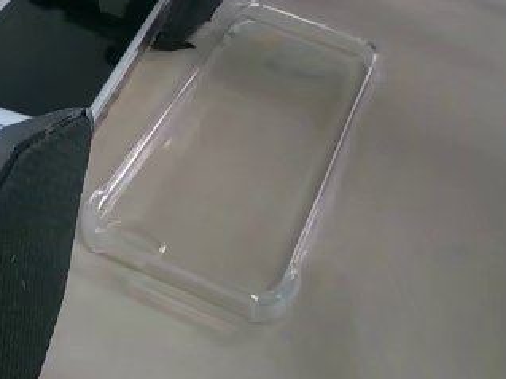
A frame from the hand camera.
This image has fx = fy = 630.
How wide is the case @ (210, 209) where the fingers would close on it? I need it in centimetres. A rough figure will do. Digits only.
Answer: 5
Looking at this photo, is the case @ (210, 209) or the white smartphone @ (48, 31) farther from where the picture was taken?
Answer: white smartphone
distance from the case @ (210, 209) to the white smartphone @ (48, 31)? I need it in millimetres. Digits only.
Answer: 88
